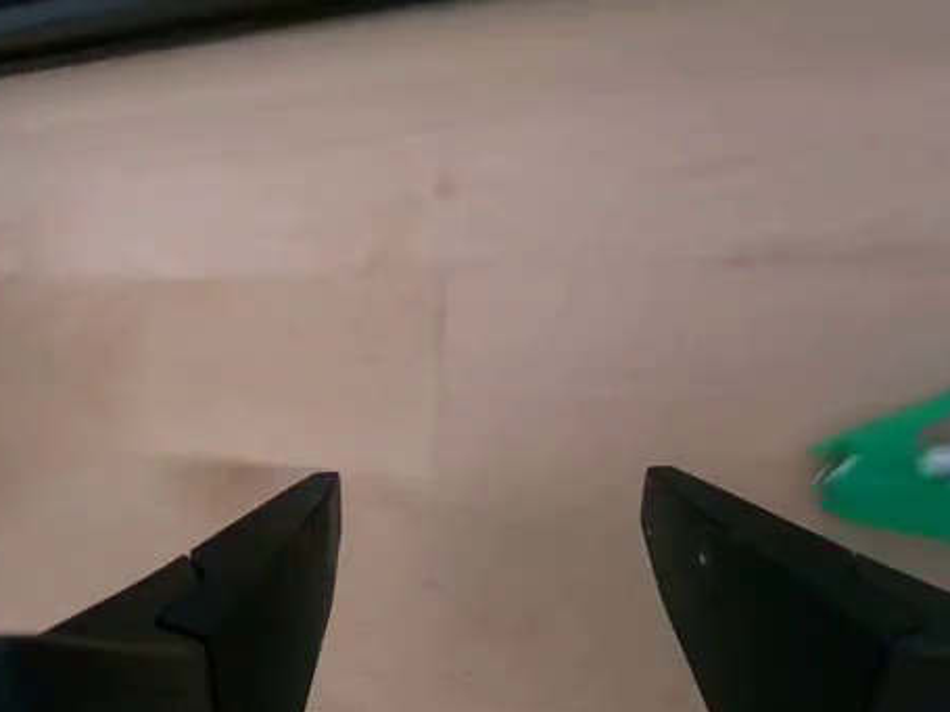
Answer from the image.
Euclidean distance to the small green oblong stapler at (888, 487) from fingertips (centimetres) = 6.5
